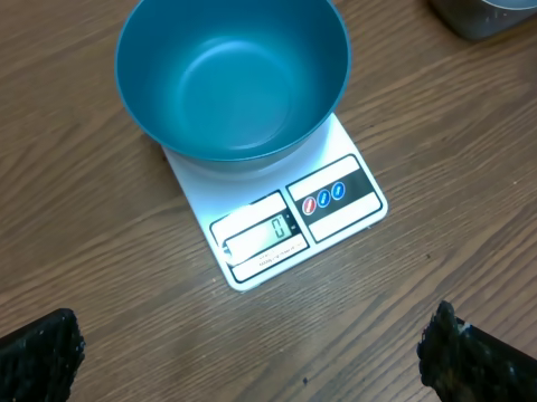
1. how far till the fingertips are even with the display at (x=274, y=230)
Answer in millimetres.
194
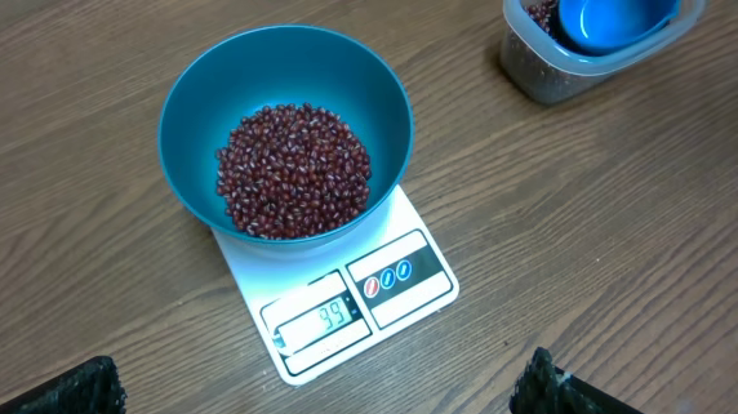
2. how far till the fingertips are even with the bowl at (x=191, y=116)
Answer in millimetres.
242
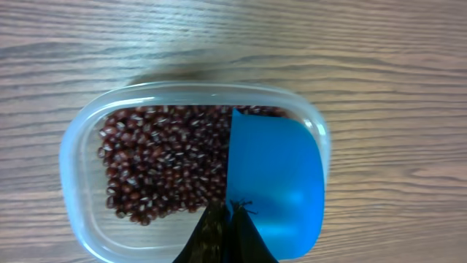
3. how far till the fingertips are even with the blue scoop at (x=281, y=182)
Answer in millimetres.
19
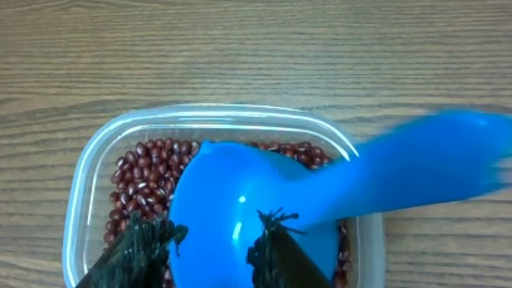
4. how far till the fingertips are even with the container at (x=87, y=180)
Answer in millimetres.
111
